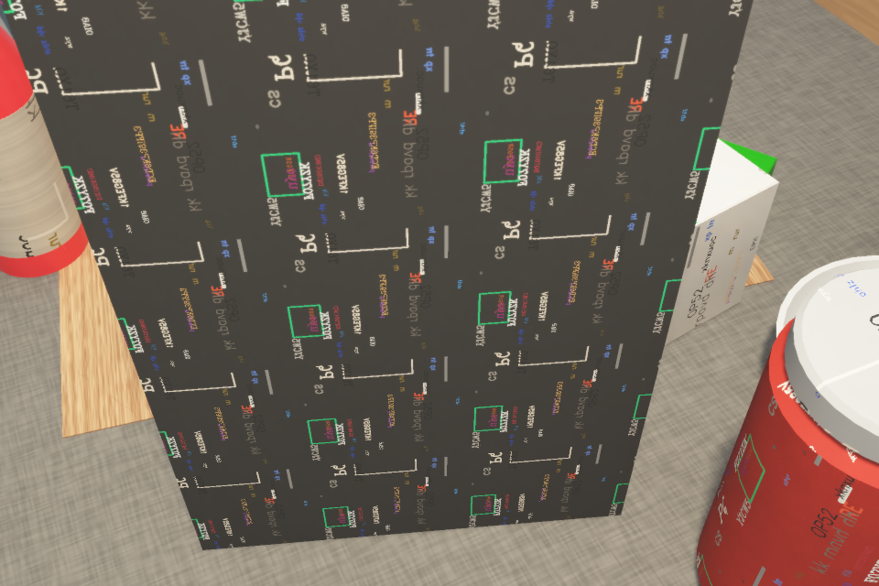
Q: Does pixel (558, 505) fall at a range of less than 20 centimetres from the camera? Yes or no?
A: no
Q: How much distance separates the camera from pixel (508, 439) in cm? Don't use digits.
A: thirty-eight centimetres
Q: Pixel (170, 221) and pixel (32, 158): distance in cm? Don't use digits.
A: twenty-four centimetres
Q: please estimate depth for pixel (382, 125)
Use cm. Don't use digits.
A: twenty-six centimetres
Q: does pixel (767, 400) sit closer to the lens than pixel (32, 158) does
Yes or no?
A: yes
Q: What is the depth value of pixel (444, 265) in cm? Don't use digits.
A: thirty centimetres
